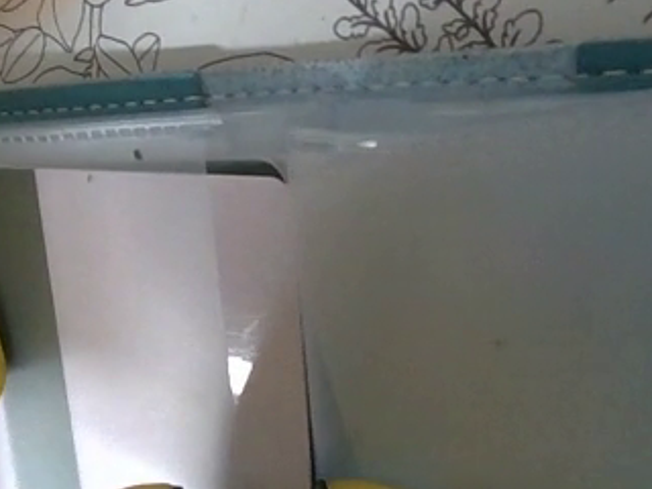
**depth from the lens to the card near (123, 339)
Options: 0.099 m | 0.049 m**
0.099 m

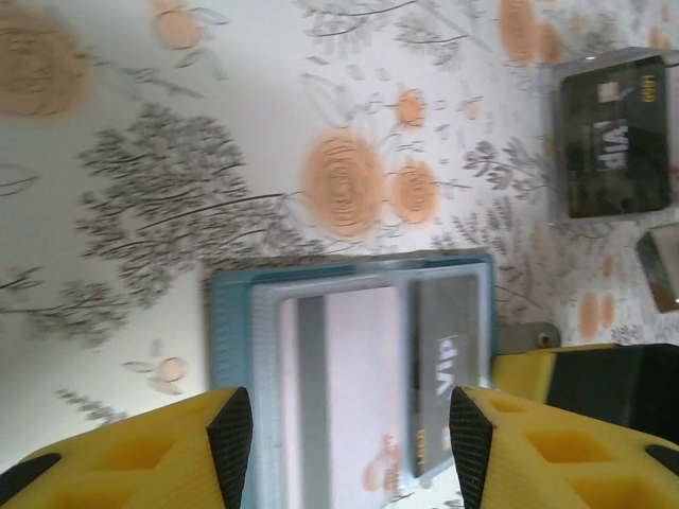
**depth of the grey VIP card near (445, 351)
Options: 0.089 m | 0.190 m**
0.190 m

